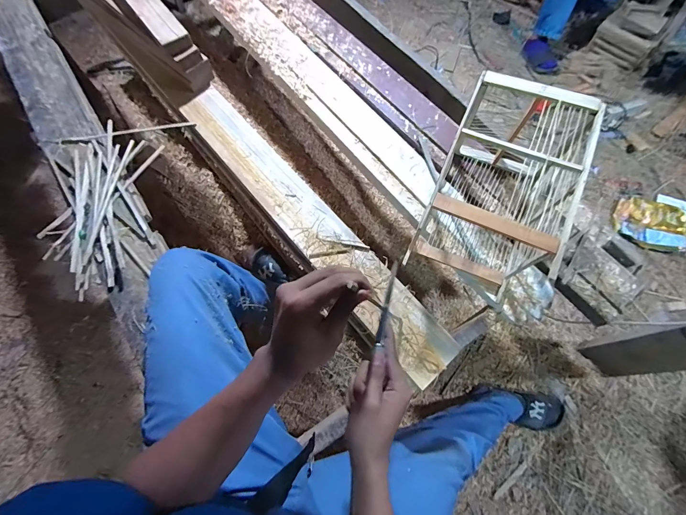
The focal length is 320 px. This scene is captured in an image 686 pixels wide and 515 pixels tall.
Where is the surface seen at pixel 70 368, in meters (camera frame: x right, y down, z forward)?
(-0.932, 0.380, 1.099)

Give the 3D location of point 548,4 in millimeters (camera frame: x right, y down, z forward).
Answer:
(1037, -1282, 1622)

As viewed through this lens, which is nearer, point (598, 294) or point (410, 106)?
point (598, 294)

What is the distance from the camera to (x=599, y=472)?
3.375 feet

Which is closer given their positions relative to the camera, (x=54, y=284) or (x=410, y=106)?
(x=410, y=106)

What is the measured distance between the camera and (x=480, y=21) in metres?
1.937

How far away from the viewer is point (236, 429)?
0.338m

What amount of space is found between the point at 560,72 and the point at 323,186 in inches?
64.48

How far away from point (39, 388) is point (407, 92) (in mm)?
1487

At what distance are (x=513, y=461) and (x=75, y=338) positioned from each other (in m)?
1.533

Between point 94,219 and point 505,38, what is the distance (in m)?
2.242

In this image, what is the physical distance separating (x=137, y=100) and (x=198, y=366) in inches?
57.85

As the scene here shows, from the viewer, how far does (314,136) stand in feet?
4.528

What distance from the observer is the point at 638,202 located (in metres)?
1.433

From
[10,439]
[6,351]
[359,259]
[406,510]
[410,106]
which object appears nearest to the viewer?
[406,510]

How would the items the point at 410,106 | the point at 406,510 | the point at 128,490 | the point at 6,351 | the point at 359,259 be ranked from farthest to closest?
the point at 6,351 > the point at 410,106 > the point at 359,259 > the point at 406,510 > the point at 128,490

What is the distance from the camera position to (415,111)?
865mm

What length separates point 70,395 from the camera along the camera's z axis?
3.479ft

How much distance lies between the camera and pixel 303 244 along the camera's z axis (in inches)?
27.40

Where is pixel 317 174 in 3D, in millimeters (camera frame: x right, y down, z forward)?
(-86, -279, 1078)

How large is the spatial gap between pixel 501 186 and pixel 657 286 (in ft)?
3.582

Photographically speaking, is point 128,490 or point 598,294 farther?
point 598,294

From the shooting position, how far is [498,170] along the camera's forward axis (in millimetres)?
768
